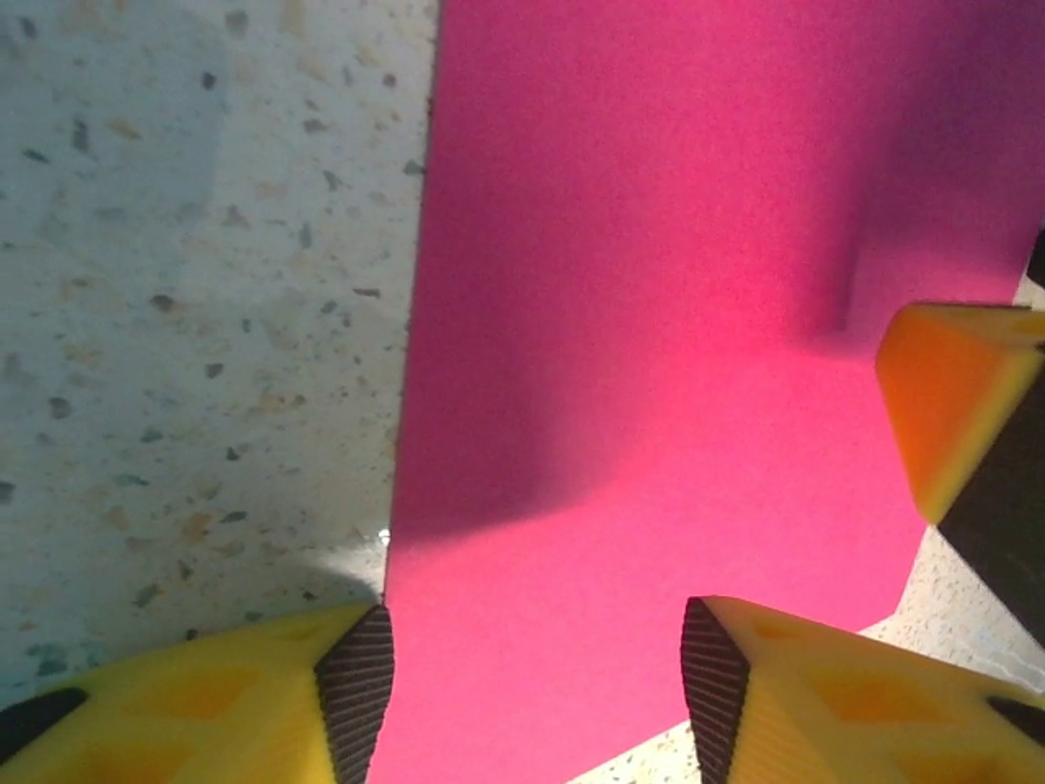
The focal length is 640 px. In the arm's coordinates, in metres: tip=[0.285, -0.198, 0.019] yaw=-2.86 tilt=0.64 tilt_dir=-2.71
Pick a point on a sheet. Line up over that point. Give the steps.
Sheet: pixel (653, 327)
Going straight down, the gripper lands at: (488, 582)
Gap right in the picture ≈ 0.033 m
Gap up in the picture ≈ 0.037 m
Picture right, in the arm's axes = (cos(yaw), sin(yaw)) = (cos(-2.86), sin(-2.86)) = (-0.961, -0.278)
Picture up, in the arm's axes = (-sin(yaw), cos(yaw)) = (0.278, -0.961)
Move = gap right · picture right + gap up · picture up = 0.033 · (-0.961, -0.278) + 0.037 · (0.278, -0.961) = (-0.021, -0.045) m
Goal = tip + move = (0.285, -0.198) + (-0.021, -0.045) = (0.264, -0.243) m
Length of the move = √((-0.021)² + (-0.045)²) = 0.050 m
Lined up before the move (within 0.02 m)? 0.050 ≥ 0.02, so no
